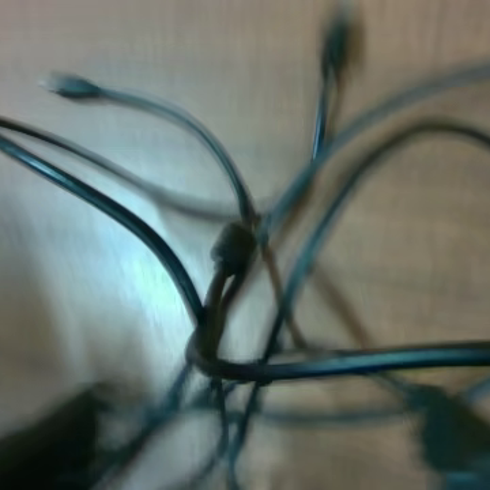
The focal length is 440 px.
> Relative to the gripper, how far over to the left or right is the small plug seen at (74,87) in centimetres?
Left 9.9 centimetres.
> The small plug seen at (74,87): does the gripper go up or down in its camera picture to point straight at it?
Up.
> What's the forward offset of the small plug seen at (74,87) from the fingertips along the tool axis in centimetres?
16.2 centimetres.
